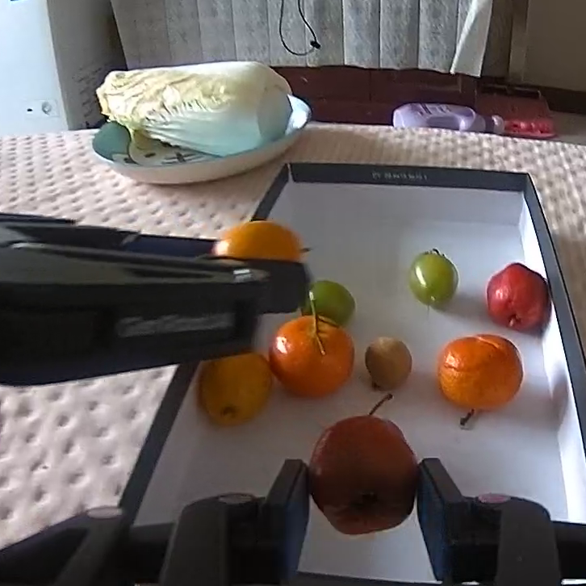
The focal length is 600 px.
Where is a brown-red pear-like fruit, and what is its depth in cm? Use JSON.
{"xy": [364, 475], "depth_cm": 12.2}
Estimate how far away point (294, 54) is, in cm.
169.8
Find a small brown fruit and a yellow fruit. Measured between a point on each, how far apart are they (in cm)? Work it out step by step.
Small brown fruit: pixel (388, 362), depth: about 28.1 cm
Yellow fruit: pixel (235, 388), depth: about 25.8 cm
Difference in the image plane: about 6.9 cm
Depth difference = 28.1 - 25.8 = 2.3 cm
Straight-line distance = sqrt(difference in the image plane^2 + depth difference^2) = sqrt(6.9^2 + 2.3^2) = 7.3 cm
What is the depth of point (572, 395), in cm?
25.3
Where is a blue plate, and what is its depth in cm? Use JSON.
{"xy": [189, 166], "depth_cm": 44.4}
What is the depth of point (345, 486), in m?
0.122
